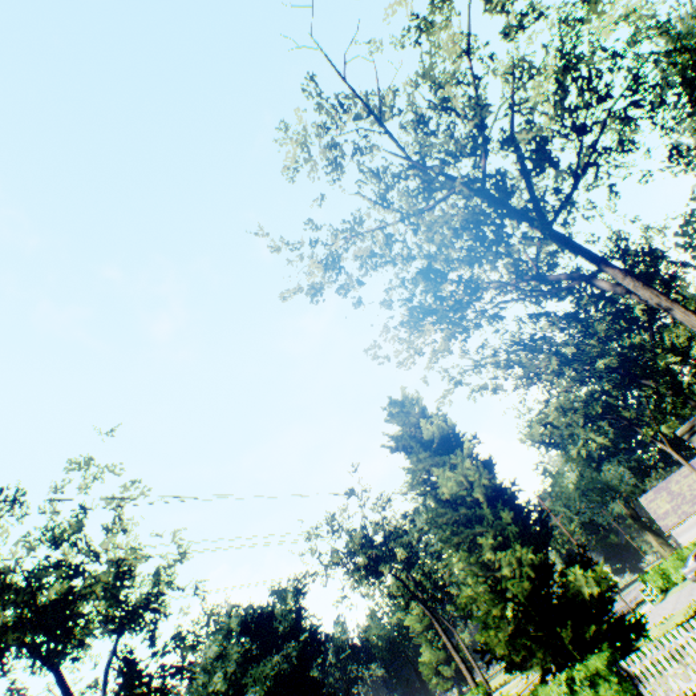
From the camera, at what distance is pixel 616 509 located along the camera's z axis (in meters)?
80.7

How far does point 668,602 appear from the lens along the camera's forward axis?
3115 cm

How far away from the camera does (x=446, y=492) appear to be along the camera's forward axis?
22.0 metres

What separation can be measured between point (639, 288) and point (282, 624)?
59.4 metres

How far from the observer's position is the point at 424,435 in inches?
946

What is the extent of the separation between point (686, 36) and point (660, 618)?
36.1 meters

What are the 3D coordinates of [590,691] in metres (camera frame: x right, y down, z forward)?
(7.02, 9.93, 12.59)

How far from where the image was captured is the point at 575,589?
1804 centimetres

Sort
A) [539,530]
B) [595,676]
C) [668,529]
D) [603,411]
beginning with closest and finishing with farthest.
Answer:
[595,676] < [539,530] < [603,411] < [668,529]

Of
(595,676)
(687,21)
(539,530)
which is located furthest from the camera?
(687,21)

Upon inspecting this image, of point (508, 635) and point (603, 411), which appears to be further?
point (603, 411)

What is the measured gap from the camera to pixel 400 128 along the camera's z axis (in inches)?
687

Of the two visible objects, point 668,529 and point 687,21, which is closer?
point 687,21

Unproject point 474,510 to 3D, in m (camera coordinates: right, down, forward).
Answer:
(6.36, 8.13, 21.55)

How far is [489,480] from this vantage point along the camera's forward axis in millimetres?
22076

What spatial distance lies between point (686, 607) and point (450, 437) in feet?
55.0

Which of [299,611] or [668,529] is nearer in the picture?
[668,529]

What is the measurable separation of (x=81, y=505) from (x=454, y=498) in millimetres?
18613

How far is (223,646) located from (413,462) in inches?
2062

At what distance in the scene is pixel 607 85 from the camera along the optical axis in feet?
45.4

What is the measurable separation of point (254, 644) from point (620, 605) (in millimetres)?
46804

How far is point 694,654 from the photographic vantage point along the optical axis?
1169 centimetres

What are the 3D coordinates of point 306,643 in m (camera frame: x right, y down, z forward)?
(-5.38, 37.92, 55.19)
